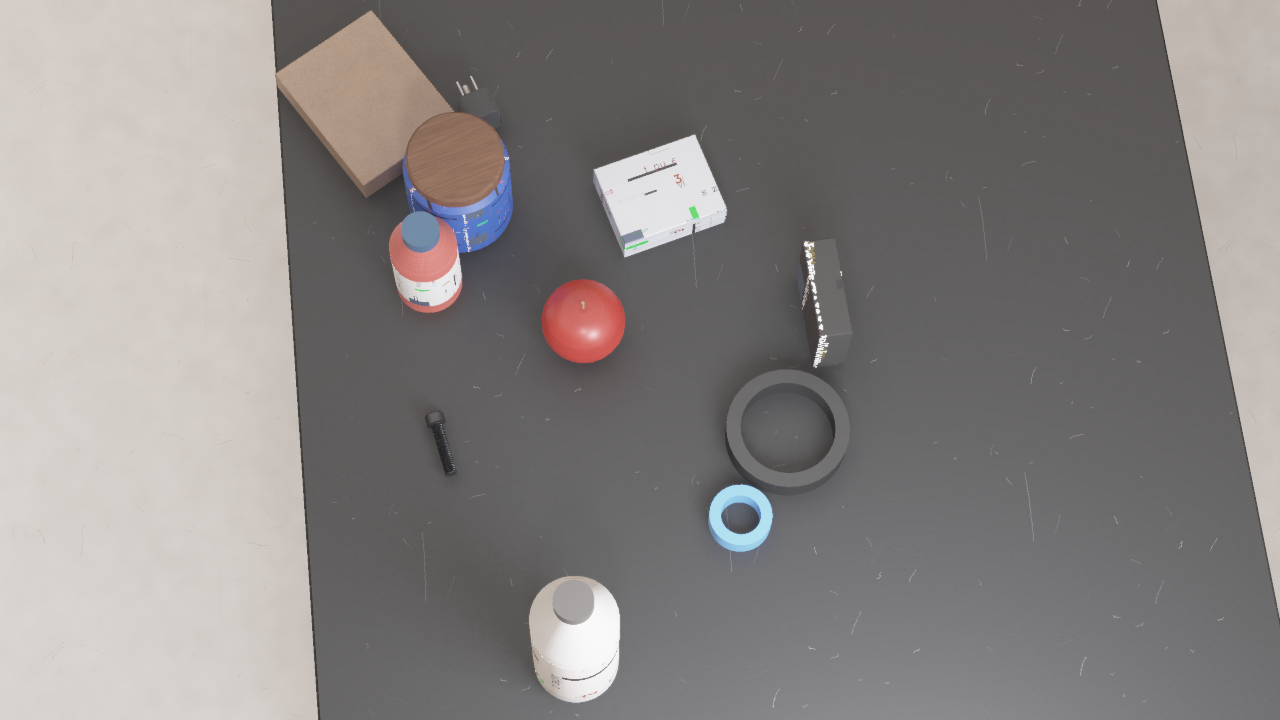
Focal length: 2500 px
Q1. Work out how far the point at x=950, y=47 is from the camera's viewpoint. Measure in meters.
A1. 2.14 m.

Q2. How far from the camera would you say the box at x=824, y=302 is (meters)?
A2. I'd say 1.98 m.

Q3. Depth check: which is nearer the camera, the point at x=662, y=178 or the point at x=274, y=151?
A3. Pretty sure it's the point at x=662, y=178.

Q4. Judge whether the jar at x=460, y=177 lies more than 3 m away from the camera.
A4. No

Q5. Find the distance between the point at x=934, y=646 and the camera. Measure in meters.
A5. Its depth is about 1.96 m.

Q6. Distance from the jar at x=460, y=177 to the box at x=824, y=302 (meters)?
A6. Around 0.31 m.

